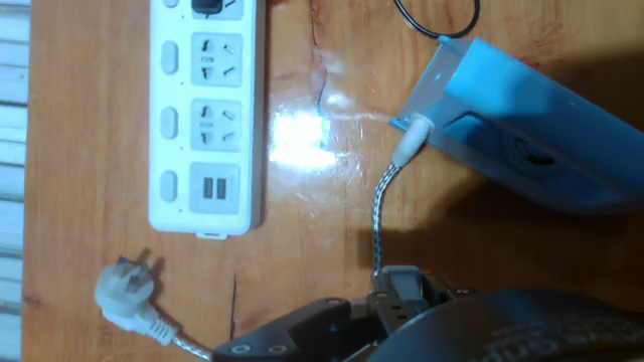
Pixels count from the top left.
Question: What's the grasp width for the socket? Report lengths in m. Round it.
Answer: about 0.03 m

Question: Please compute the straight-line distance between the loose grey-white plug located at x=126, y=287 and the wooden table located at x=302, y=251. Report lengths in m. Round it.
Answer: about 0.12 m

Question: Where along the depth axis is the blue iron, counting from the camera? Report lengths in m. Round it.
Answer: about 0.23 m

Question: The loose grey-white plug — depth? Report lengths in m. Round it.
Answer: about 0.32 m

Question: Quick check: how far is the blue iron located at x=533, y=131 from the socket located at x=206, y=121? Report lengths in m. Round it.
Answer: about 0.20 m

